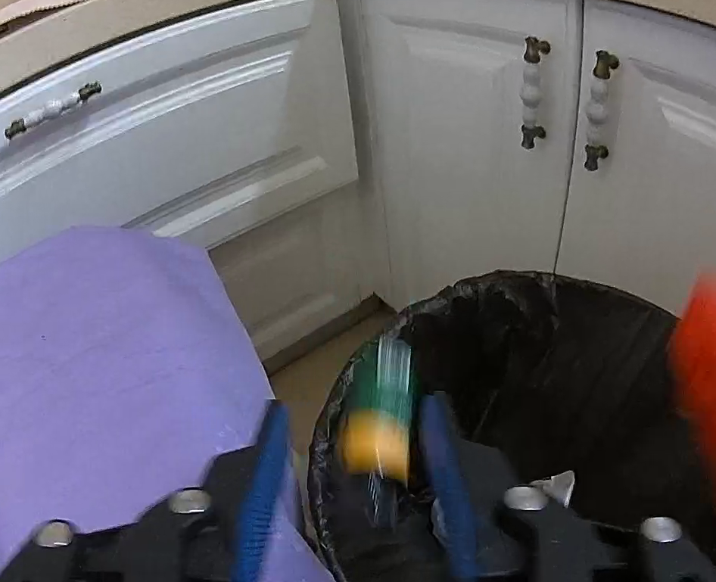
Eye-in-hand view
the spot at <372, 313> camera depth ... 40 in
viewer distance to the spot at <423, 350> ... 12 in
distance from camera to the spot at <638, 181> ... 15 in
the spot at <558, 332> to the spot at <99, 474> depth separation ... 6 in
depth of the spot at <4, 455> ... 6 in
